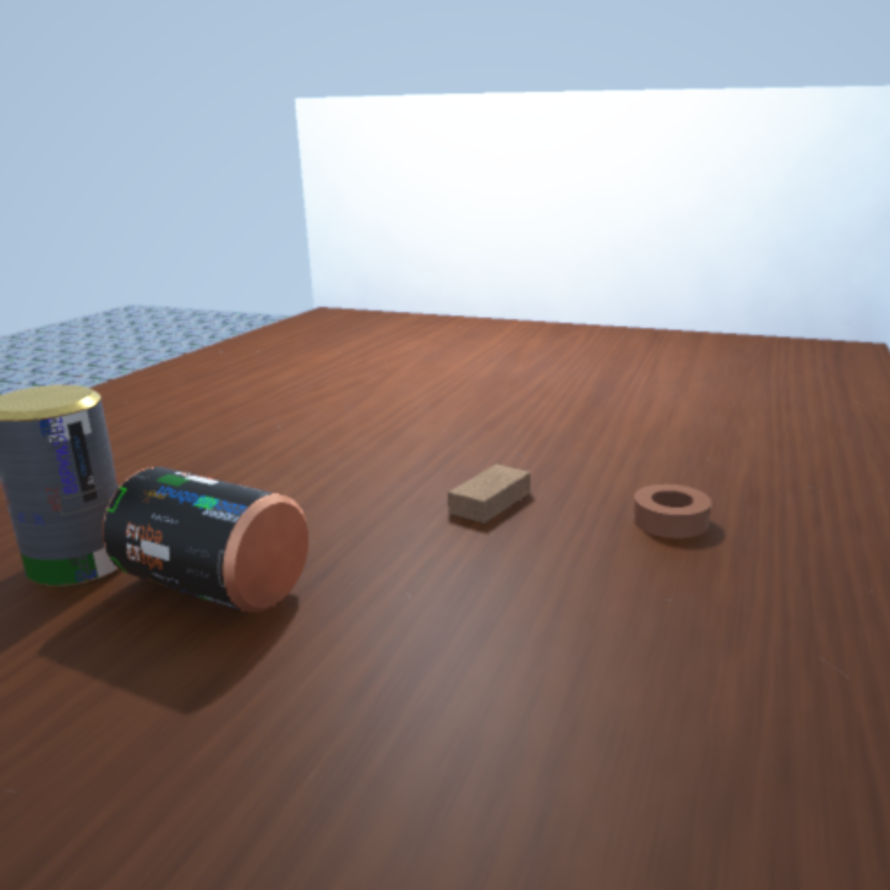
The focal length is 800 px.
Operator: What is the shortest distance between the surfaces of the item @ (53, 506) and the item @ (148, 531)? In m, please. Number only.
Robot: 0.015
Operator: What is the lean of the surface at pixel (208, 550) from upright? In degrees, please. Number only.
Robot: 24
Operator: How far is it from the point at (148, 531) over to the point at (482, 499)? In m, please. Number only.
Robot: 0.237
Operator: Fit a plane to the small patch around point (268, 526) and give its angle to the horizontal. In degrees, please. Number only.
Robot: 90
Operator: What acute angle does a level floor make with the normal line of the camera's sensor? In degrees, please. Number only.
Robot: 20
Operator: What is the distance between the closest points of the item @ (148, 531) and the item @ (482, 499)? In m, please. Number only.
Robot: 0.134
